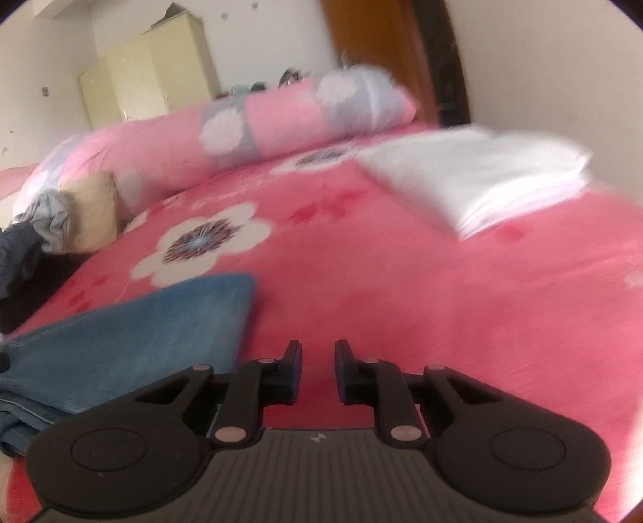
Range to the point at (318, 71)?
208.9 cm.

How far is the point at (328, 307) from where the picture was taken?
22.9 cm.

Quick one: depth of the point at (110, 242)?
65.3 cm.

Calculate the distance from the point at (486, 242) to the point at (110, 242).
81.7 cm.

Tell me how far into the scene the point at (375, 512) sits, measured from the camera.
3.7 cm.

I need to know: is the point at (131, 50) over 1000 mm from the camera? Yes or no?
Yes.

